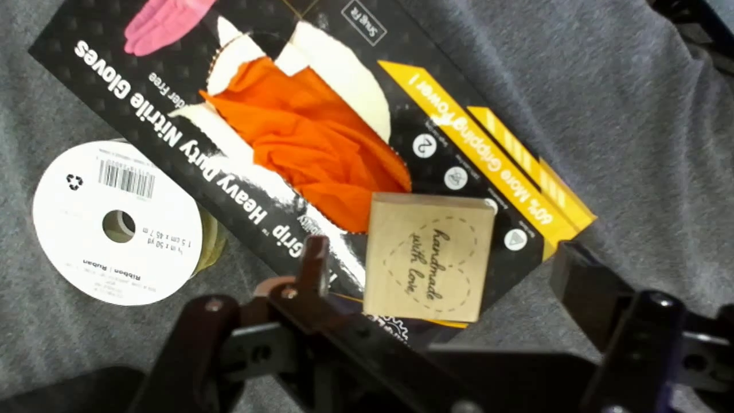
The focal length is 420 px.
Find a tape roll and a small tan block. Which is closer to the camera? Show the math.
Tape roll: at (131, 238), depth ≈ 24.5 cm
Small tan block: at (429, 238), depth ≈ 18.1 cm
Depths: 18.1 < 24.5
Closer to the camera: small tan block
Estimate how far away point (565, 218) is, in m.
0.197
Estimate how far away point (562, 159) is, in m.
0.247
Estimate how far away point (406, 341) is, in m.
0.214
